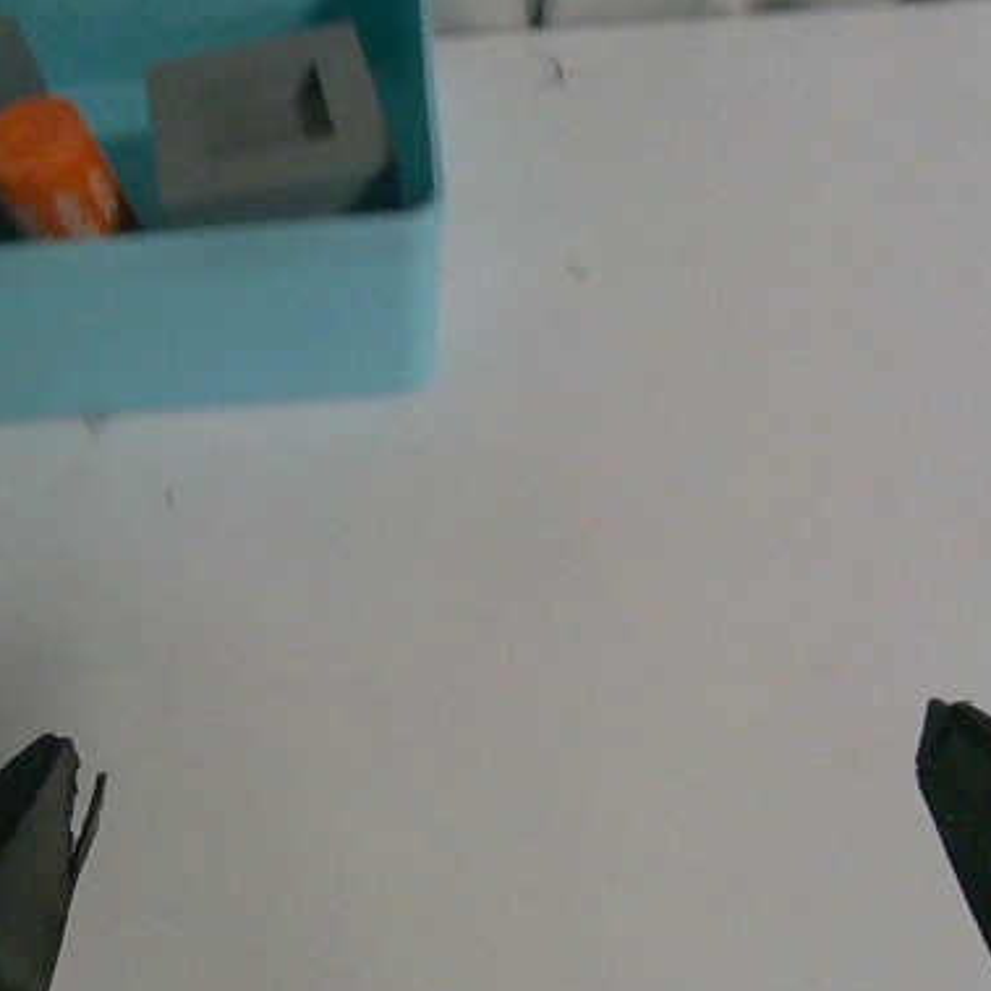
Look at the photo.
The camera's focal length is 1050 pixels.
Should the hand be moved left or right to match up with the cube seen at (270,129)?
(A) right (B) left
(B) left

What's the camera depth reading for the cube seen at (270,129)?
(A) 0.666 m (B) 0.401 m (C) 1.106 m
(B) 0.401 m

